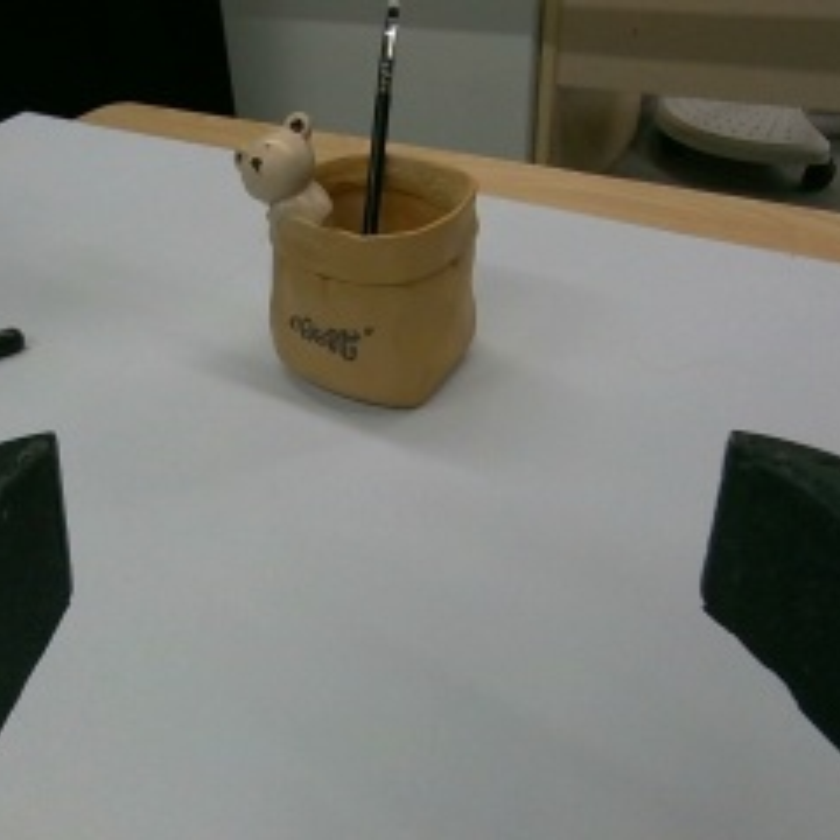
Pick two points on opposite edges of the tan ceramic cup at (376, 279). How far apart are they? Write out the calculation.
True span ~ 7.3 cm
Endpoints: (275, 276), (471, 282)
Apparent span = sqrt((471 - 275)**2 + (282 - 276)**2) = 196 px
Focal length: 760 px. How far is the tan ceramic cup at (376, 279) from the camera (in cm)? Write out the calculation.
Depth = focal length * true span / apparent span = 760 * 7.3 / 196 = 28.3 cm
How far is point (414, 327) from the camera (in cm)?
27.7
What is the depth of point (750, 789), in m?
0.18
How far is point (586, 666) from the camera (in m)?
0.21
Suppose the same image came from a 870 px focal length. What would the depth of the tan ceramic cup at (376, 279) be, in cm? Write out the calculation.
Depth = focal length * true span / apparent span = 870 * 7.3 / 196 = 32.4 cm
